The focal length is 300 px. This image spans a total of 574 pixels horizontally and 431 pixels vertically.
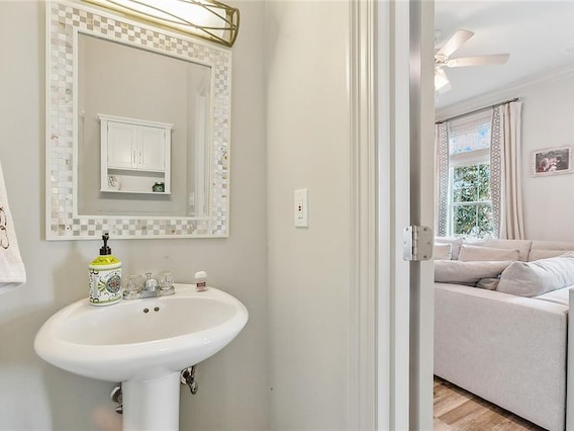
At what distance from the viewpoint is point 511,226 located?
357 cm

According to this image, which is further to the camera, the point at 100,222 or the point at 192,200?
the point at 192,200

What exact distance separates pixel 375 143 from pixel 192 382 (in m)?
0.93

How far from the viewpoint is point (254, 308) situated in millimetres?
1208

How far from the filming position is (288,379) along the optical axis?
41.4 inches

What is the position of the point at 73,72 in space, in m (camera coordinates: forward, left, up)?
(0.91, 0.67, 0.45)

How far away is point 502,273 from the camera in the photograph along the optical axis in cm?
181

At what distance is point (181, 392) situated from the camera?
3.52 feet

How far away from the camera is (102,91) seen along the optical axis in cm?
98

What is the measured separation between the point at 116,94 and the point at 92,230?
471 millimetres

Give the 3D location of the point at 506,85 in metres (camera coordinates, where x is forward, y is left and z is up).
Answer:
(3.61, -2.64, 1.56)

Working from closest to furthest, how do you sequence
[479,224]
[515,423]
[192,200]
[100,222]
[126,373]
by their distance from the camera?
1. [126,373]
2. [100,222]
3. [192,200]
4. [515,423]
5. [479,224]

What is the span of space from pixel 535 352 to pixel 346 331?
52.5 inches

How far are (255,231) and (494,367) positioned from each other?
61.0 inches

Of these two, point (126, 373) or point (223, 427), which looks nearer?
point (126, 373)

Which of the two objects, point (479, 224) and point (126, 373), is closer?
point (126, 373)

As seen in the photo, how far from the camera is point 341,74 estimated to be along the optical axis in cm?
80

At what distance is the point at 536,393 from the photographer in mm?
1480

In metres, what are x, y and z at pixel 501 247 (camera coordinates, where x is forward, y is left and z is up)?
(3.30, -2.35, -0.35)

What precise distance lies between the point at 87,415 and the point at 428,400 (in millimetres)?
1022

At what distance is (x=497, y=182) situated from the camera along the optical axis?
147 inches

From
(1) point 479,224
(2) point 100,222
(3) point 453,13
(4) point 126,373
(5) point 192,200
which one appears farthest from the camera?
(1) point 479,224

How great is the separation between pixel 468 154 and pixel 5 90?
15.4ft
